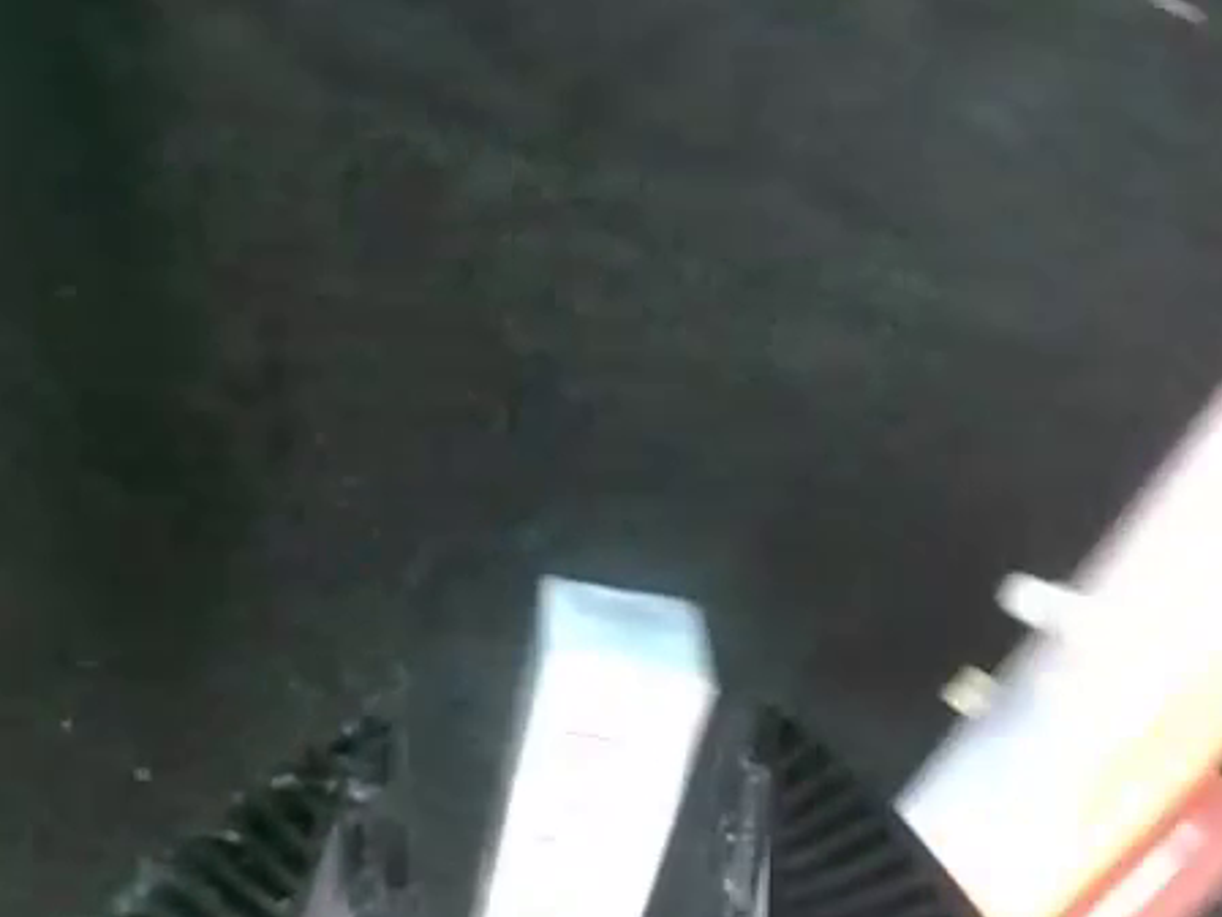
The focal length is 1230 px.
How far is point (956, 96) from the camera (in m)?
0.110
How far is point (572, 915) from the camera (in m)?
0.141
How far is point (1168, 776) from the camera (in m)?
0.136
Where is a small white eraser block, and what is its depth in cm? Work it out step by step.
Position in the image: (586, 836)
Endpoints: (502, 816), (665, 849)
Size in pixels = √((665 - 502)² + (849 - 816)²) = 166 px
True size ≈ 1.9 cm
Distance = focal length · true size / size in pixels = 1230 · 1.9 / 166 = 14.1 cm
